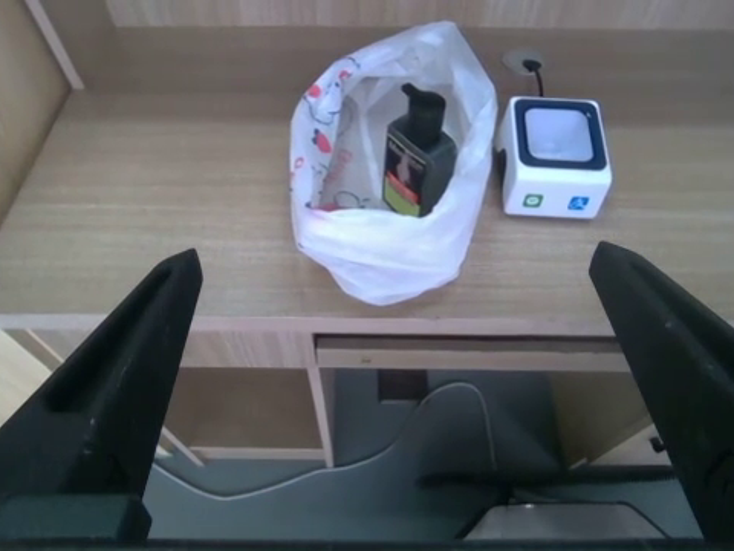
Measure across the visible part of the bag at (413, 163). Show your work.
Physical size: about 20.0 cm
Opposite edges: (291, 163), (490, 163)
Size in pixels = 490 - 291 = 199 px
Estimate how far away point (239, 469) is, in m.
1.082
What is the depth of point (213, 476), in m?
1.075
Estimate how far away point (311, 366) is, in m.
0.593
